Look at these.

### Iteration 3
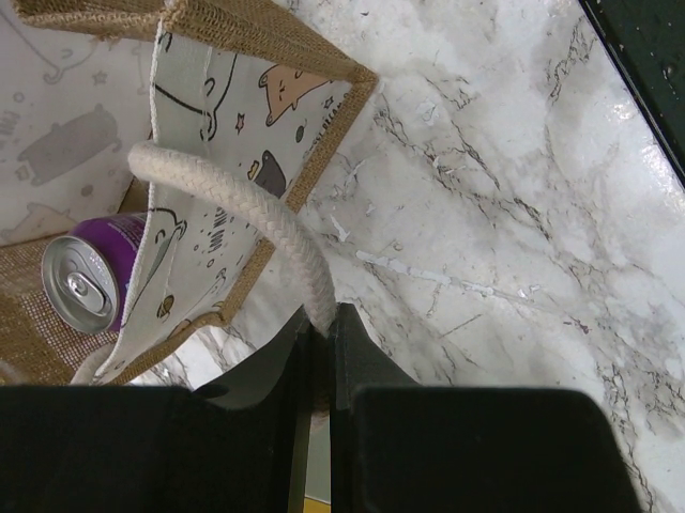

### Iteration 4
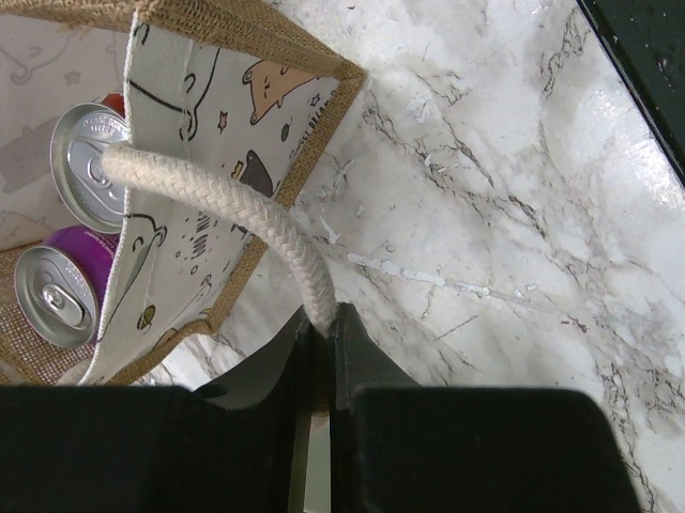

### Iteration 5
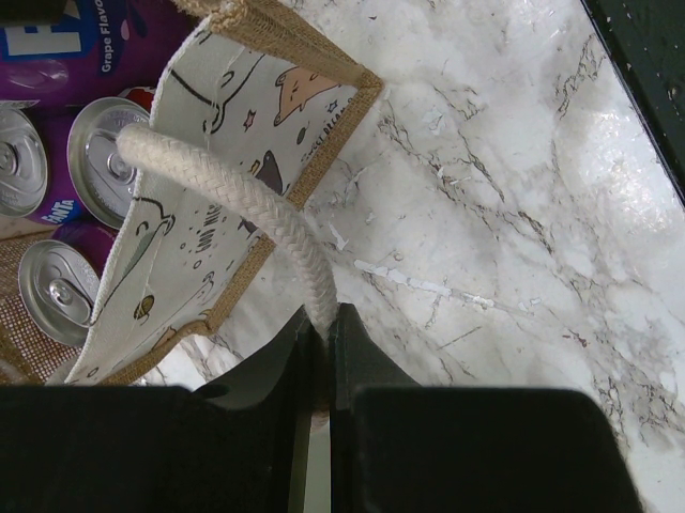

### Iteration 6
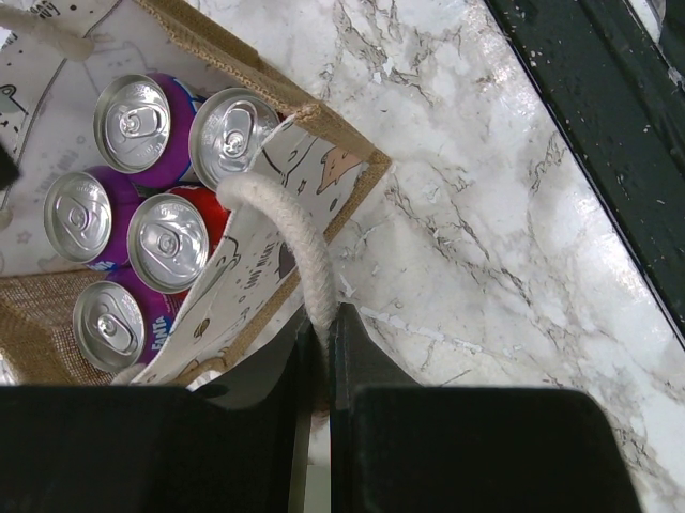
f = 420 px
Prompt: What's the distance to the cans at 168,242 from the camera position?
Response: About 22.2 centimetres.

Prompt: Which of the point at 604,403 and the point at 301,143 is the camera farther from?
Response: The point at 604,403.

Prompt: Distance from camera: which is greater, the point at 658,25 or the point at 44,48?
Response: The point at 658,25.

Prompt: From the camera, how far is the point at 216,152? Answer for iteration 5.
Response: About 15.2 centimetres.

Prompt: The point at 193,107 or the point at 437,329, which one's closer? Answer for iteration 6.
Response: The point at 193,107.

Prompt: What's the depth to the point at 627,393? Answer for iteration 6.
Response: About 26.5 centimetres.

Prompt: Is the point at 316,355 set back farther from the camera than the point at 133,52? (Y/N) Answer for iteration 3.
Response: N.

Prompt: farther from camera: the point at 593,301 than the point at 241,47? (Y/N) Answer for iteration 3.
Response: Y.

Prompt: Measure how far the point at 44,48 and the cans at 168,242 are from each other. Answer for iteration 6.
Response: About 11.1 centimetres.

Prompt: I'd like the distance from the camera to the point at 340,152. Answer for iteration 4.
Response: About 25.7 centimetres.

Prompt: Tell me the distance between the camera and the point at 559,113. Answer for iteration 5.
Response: About 22.1 centimetres.

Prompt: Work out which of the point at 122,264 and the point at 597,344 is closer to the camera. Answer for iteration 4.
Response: The point at 122,264.

